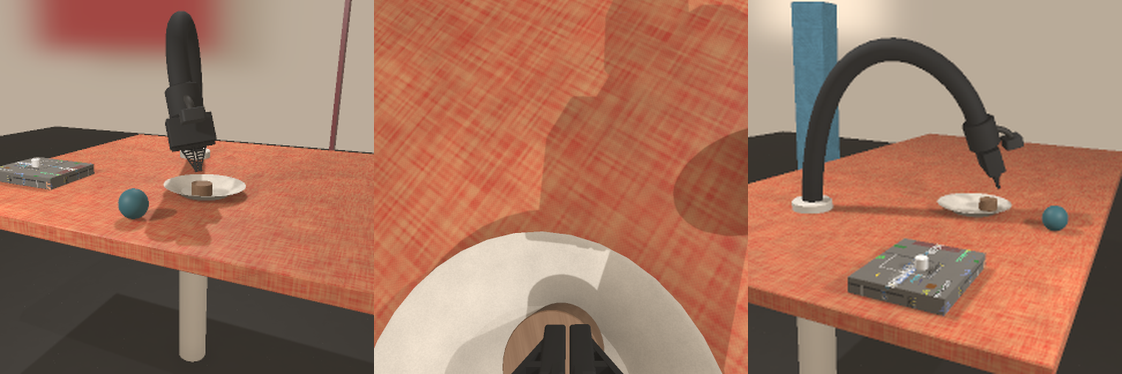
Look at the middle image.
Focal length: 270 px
how far away is the cylinder at pixel <535, 330> from the camera in this shot
[m] Just the number.
0.117
What's the z-distance of the spot at pixel <401, 58> from the camera? [m] Just the number.
0.216
Report the depth value at the spot at pixel <450, 235>. [m] Just the number.
0.168
For this image, determine the depth of the spot at pixel <746, 205>. [m] Just the number.
0.142
What's the depth of the spot at pixel <627, 143> in this frame? [m] Just the number.
0.164
need distance the cylinder at pixel <535, 330> to the spot at pixel <410, 327>
[m] Just the number.
0.071
distance from the spot at pixel <626, 159> to the spot at pixel <746, 205>? [m] Just the number.
0.069
